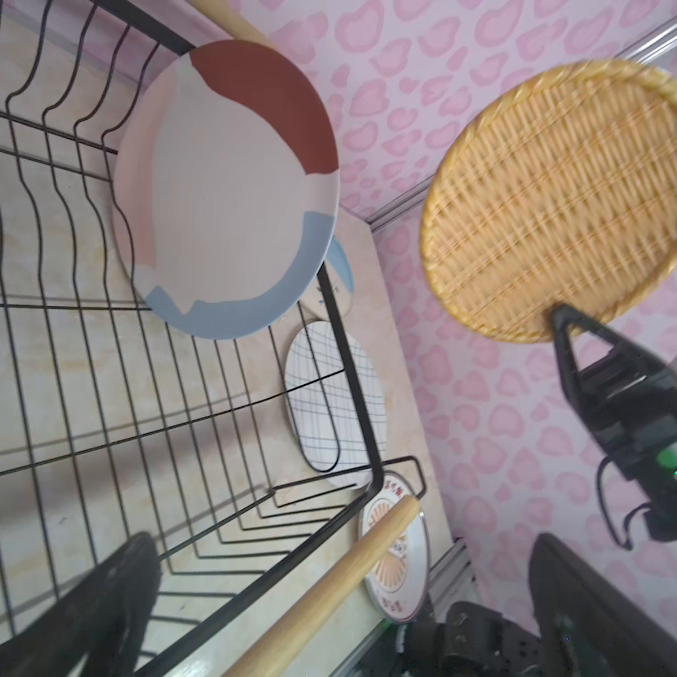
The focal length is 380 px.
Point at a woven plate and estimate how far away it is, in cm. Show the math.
Position in the image: (570, 191)
Opposite edges: (486, 109), (650, 291)
Size in pixels = sqrt((650 - 486)^2 + (291 - 109)^2) = 245 px
Real size: about 16.4 cm
Depth = focal length * real size / size in pixels = 380 * 16.4 / 245 = 25.4 cm
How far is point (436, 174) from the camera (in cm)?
24.9
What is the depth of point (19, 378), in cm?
30.2
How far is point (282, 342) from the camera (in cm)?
56.1
